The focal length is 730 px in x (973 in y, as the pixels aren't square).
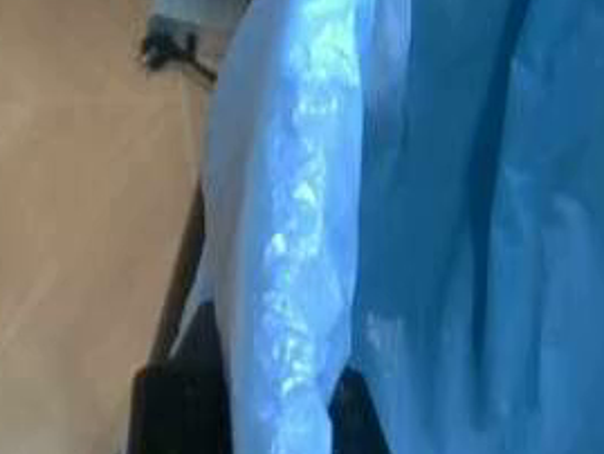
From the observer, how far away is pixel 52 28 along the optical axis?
99.1cm

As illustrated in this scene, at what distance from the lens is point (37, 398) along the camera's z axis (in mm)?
796

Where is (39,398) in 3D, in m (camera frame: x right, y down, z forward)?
(-0.303, 0.147, 0.796)

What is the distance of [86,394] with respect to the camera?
81.6 cm

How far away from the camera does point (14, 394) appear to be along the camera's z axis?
2.587 ft

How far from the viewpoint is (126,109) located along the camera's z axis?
977mm

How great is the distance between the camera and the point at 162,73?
1.018 metres

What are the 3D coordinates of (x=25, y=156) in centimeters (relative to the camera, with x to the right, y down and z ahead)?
(-35.5, -7.1, 90.5)

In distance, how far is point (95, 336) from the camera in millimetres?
846

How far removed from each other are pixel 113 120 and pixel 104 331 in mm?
231

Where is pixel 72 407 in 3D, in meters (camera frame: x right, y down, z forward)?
(-0.265, 0.156, 0.805)

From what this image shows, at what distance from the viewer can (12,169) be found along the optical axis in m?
0.892

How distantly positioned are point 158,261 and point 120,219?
0.065m

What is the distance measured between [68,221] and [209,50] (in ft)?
0.934

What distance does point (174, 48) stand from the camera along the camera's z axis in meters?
1.023
